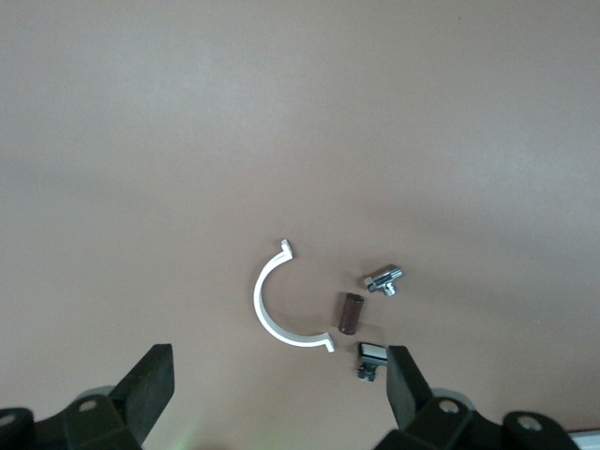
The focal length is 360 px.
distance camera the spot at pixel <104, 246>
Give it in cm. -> 59.0
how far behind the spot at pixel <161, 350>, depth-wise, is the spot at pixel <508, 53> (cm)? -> 35.9
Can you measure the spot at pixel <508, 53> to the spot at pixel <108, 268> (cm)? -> 69.2
